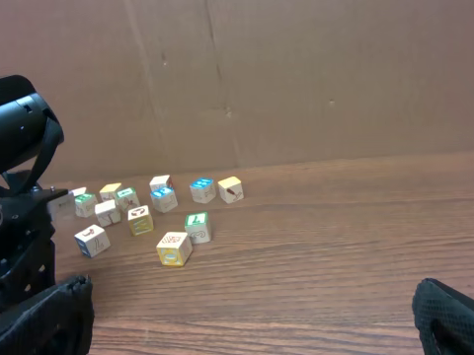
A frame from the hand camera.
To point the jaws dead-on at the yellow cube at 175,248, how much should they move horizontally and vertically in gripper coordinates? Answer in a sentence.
Move 10.6cm to the left and 17.0cm down.
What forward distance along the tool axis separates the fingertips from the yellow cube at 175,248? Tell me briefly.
Something like 24.5cm.
